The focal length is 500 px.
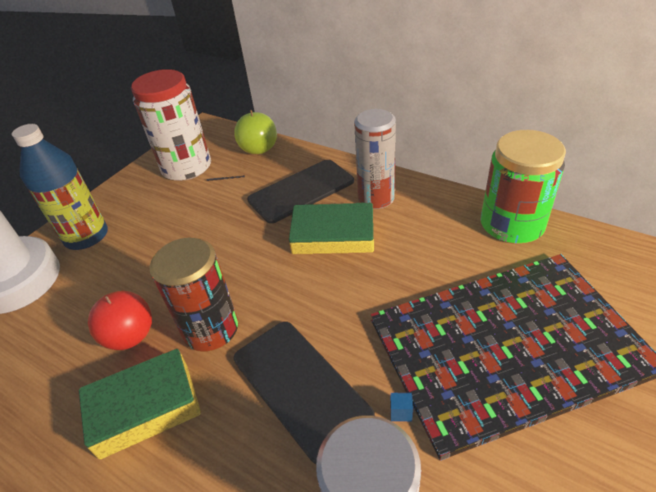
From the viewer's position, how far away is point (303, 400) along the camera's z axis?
1.637 feet

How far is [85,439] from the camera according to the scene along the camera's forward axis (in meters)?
0.46

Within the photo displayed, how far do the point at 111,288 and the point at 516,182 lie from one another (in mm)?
518

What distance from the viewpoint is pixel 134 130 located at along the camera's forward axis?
2.62 metres

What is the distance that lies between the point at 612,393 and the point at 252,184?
54.9 cm

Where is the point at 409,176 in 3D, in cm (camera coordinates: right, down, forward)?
(12.5, -10.6, 75.9)

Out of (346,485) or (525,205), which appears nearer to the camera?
(346,485)

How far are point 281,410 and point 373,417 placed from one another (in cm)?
14.7

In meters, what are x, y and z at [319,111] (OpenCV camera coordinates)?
(-0.018, -0.272, 1.008)

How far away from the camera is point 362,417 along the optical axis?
37.5 cm

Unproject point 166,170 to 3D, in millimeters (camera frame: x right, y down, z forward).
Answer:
(-254, -120, 783)

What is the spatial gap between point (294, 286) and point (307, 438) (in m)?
0.20

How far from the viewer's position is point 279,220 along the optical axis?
2.325ft

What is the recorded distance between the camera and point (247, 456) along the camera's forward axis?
0.47m

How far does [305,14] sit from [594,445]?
783 mm

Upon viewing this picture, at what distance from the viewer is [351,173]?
2.550 ft

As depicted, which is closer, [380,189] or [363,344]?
[363,344]

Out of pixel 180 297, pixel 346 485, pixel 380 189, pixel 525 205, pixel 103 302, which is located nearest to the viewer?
pixel 346 485

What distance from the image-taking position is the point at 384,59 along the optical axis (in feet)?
2.80

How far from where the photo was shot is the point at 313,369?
524mm

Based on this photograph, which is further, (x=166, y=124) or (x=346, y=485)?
(x=166, y=124)

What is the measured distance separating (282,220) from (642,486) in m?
0.50

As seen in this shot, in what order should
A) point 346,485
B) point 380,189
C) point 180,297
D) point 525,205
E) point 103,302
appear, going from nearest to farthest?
point 346,485 → point 180,297 → point 103,302 → point 525,205 → point 380,189
